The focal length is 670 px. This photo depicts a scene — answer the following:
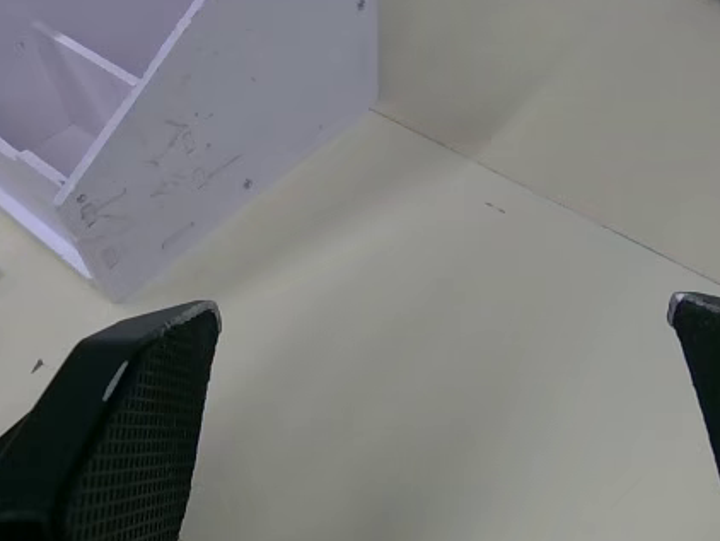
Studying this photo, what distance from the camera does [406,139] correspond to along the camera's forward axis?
0.377 m

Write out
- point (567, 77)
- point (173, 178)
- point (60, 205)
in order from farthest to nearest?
point (567, 77) > point (173, 178) > point (60, 205)

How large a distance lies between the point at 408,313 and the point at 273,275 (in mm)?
66

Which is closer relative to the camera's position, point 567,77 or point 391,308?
point 391,308

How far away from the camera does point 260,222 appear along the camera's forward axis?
341 millimetres

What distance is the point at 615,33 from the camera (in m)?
0.430

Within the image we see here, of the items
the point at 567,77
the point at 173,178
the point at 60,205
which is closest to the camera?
the point at 60,205

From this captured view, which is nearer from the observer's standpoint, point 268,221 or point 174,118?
point 174,118

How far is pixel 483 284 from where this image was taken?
1.018 ft

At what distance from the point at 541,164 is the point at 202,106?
180mm

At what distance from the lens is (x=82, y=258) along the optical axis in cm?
28.4

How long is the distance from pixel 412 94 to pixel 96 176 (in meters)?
0.204

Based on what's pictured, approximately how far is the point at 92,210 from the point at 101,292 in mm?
57

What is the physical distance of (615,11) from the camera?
0.447 meters

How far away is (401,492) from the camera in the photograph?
0.250 metres

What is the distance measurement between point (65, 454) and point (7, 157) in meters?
0.270

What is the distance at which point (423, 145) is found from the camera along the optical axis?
37.2cm

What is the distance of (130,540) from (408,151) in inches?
12.56

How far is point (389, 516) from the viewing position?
9.63 inches

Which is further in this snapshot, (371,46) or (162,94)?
(371,46)

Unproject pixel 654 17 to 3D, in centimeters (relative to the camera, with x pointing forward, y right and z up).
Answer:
(43.9, 19.6, 16.9)

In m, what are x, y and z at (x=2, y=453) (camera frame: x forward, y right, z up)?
(0.064, -0.034, -0.017)

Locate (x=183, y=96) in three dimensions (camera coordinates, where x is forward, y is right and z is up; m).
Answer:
(0.276, -0.072, 0.071)
